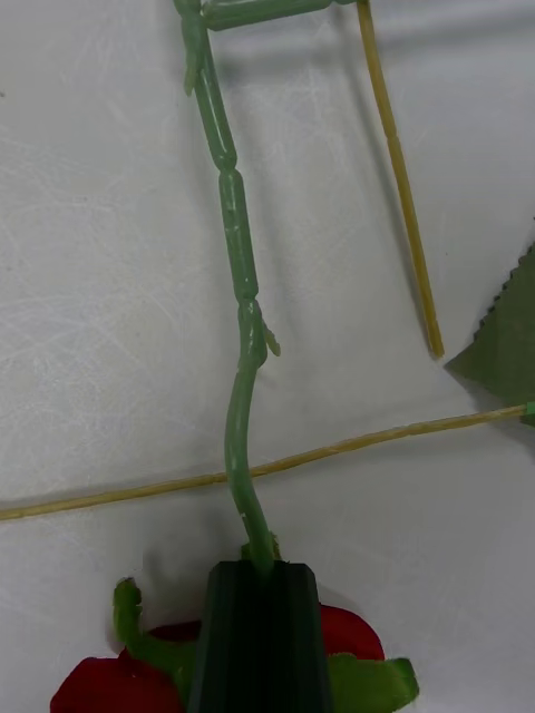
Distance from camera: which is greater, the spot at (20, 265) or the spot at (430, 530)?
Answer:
the spot at (430, 530)
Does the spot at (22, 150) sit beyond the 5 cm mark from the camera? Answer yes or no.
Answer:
yes
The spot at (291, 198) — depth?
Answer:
11.6 cm
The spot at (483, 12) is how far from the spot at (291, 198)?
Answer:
7.3 cm
